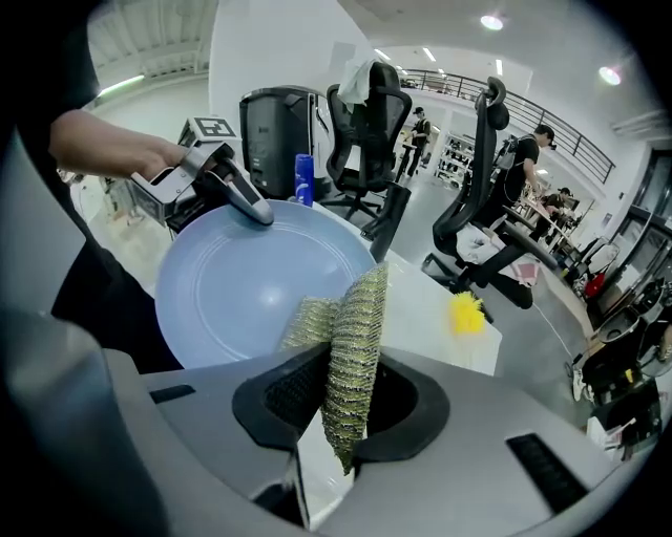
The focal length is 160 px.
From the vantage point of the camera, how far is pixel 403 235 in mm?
1469

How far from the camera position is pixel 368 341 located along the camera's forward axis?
0.074 m

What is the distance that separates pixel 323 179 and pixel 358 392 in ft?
5.734

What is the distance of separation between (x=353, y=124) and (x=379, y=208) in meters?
0.913

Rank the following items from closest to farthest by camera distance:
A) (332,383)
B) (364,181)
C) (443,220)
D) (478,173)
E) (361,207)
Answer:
(332,383)
(478,173)
(443,220)
(364,181)
(361,207)

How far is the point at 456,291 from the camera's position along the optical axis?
2.615 feet

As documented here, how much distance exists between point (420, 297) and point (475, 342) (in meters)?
0.147

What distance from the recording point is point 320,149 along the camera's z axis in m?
1.257

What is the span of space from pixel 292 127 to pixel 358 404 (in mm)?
1480

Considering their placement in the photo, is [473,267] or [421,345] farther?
[473,267]

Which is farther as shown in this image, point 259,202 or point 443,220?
point 443,220

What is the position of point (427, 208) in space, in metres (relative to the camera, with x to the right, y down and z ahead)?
(1.215, -0.856, 2.057)

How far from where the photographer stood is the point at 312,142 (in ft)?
3.753

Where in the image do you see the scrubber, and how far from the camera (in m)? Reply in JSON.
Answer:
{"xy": [353, 362], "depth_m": 0.071}

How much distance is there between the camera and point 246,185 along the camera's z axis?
17.1 cm

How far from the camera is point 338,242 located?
0.766ft

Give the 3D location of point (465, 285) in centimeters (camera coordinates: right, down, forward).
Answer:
(71.7, 10.9, 79.6)

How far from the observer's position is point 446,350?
0.765 ft

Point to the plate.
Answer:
(252, 283)
